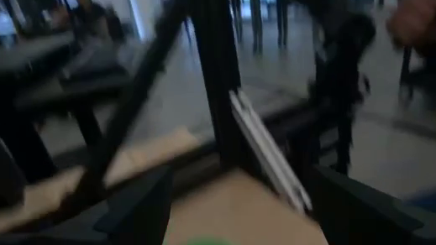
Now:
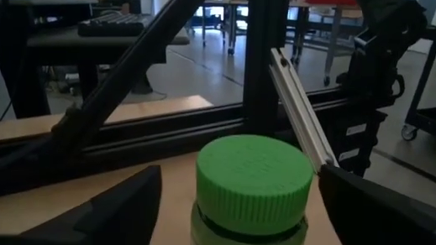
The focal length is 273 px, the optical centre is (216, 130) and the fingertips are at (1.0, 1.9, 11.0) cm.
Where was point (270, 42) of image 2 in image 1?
[227, 88]
